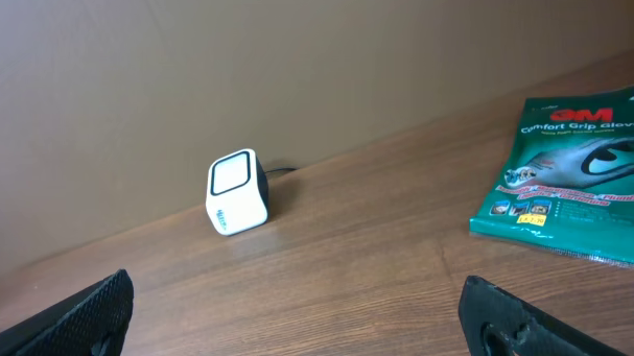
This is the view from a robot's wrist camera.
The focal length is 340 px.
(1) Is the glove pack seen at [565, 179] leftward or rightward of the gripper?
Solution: right
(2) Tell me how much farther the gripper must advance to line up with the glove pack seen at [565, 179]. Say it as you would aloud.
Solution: twenty-three centimetres
